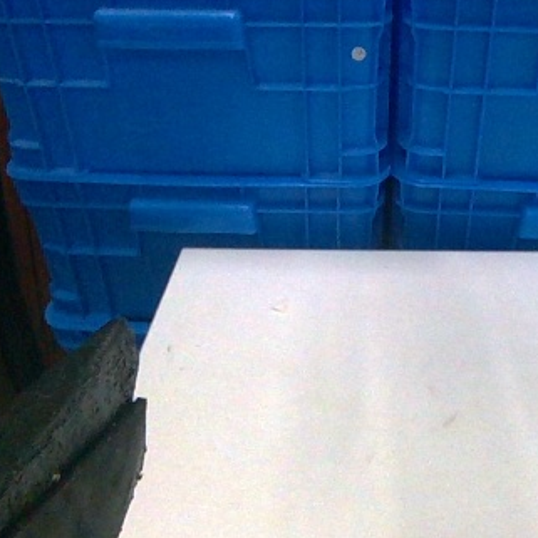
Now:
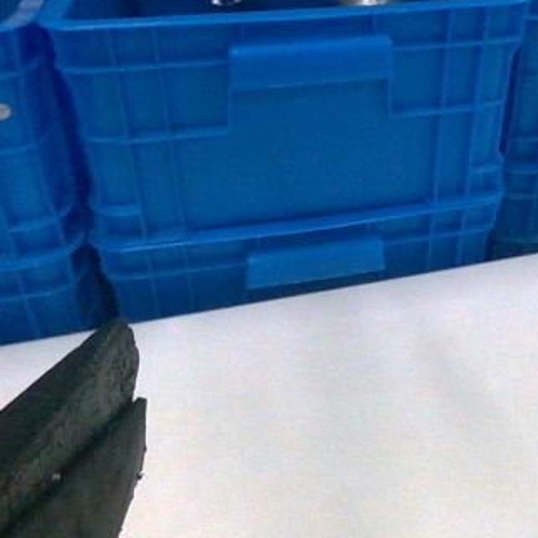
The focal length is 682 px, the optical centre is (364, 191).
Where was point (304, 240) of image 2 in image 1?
out of view
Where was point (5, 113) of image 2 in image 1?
[362, 55]
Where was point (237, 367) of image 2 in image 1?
[513, 300]
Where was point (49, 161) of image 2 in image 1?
[381, 101]
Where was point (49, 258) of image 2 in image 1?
[364, 183]
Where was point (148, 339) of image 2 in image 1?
[434, 265]
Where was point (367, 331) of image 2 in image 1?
out of view
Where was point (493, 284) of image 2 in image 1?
out of view
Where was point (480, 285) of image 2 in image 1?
out of view
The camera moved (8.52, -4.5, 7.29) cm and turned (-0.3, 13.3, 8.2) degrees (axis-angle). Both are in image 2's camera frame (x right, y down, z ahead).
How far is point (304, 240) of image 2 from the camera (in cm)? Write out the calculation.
Same point in image 1: out of view, so can't triangulate
Estimated depth ≈ 50.2 cm
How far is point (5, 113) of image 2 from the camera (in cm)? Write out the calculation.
Same point in image 1: (362, 55)
Lens distortion: small
Corrected for the turn = (362, 55) rotated by (0.3, -13.3, -8.2) degrees = (180, 60)
Disparity in x = 180 - 5 = 175 px
Pixels from centre = 180 - 364 = -184 px
Depth = (focal length · move right - pixels from centre · move ahead) / disparity = (682 · 8.52 - (-184) · 7.29) / 175 = (5810.64 - (-1341.36)) / 175 = 7152 / 175 = 40.9 cm
